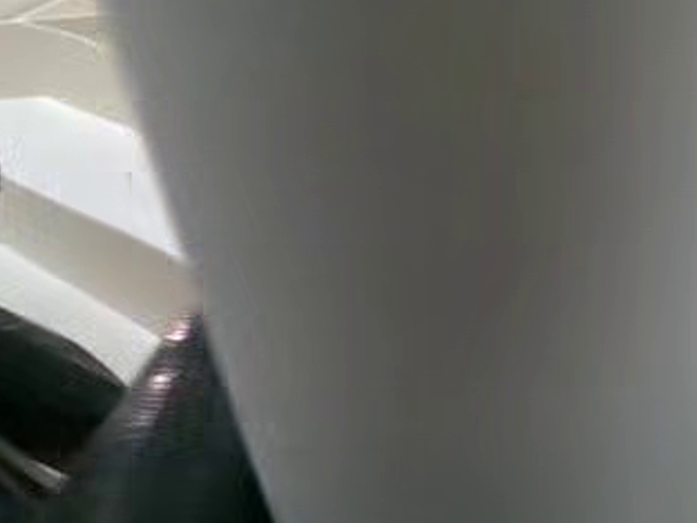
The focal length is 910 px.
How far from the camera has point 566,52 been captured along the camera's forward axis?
5.0 centimetres

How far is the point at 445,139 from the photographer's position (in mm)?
52

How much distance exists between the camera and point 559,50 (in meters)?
0.050

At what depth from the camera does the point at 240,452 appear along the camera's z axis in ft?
0.202

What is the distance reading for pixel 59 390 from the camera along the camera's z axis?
0.188 metres

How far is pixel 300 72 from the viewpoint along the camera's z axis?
5.3cm

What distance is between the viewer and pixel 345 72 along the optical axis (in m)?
0.051

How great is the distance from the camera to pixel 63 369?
0.190 metres
